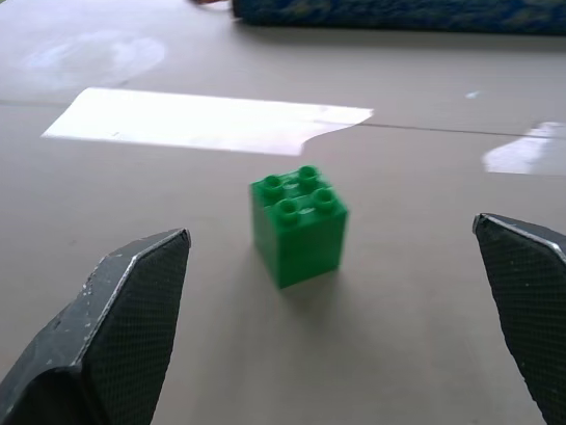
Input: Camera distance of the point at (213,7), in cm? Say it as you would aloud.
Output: forty-two centimetres
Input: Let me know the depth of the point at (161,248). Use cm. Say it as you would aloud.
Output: eight centimetres
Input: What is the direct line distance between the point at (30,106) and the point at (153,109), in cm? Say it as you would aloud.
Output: nine centimetres
